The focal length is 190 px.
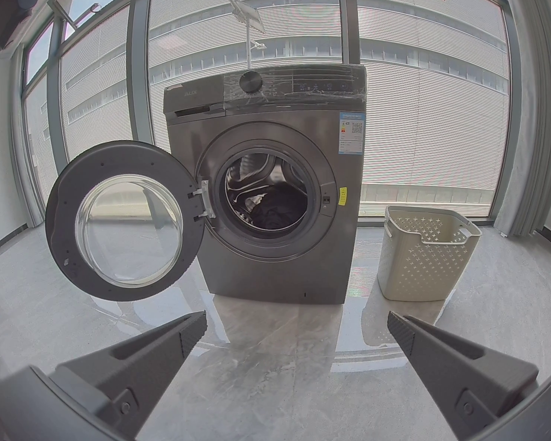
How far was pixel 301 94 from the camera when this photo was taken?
425mm

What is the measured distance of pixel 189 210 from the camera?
56.5 cm

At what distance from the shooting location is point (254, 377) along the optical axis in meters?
0.51

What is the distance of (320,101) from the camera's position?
1.404 ft

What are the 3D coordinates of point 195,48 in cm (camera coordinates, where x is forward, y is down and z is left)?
(100.0, -116.2, 57.2)

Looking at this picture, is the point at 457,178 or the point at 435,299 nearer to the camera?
the point at 435,299

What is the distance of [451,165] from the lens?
41.75 inches

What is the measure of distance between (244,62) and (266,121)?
935 millimetres

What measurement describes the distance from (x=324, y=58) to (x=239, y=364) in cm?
159.5

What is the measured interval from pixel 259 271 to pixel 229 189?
317mm

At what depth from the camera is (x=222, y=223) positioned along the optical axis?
25.90 inches

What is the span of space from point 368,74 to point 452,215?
92.7 centimetres

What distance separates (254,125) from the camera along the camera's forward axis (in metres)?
0.49

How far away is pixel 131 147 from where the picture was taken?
406 mm

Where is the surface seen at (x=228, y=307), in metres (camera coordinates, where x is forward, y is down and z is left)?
(0.786, 0.373, 0.205)

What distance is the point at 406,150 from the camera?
1085mm

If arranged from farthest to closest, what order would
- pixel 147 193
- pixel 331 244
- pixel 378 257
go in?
pixel 378 257, pixel 331 244, pixel 147 193

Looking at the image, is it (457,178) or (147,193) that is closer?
(147,193)

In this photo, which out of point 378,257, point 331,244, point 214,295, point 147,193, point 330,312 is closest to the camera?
point 147,193

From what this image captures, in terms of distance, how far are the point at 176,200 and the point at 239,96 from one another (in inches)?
13.17

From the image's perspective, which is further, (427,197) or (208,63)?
(427,197)

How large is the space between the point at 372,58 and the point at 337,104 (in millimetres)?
883

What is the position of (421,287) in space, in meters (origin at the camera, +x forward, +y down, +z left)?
(0.640, 0.280, -0.591)
